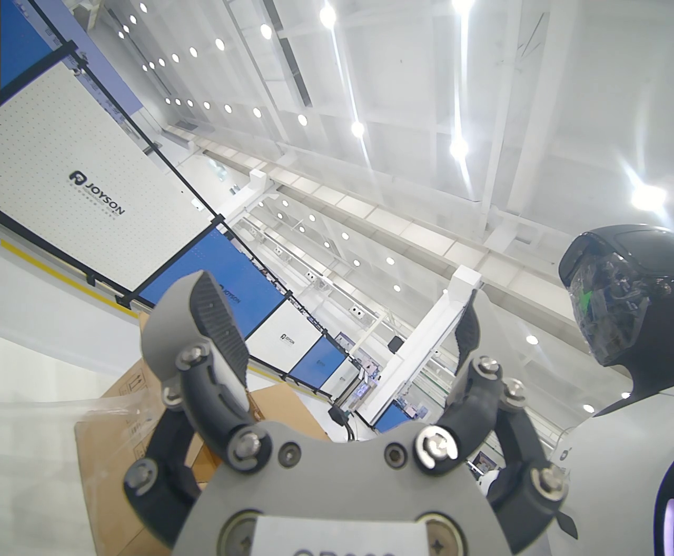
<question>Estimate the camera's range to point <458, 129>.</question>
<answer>6.9 m</answer>
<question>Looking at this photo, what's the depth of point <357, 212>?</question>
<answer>11.0 m</answer>
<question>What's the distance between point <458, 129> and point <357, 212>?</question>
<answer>5.0 m</answer>
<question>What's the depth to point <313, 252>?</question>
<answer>12.6 m</answer>
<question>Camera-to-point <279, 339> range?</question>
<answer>4.0 m</answer>
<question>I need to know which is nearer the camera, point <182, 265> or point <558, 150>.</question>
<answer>point <182, 265></answer>
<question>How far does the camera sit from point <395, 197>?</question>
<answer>10.2 m</answer>
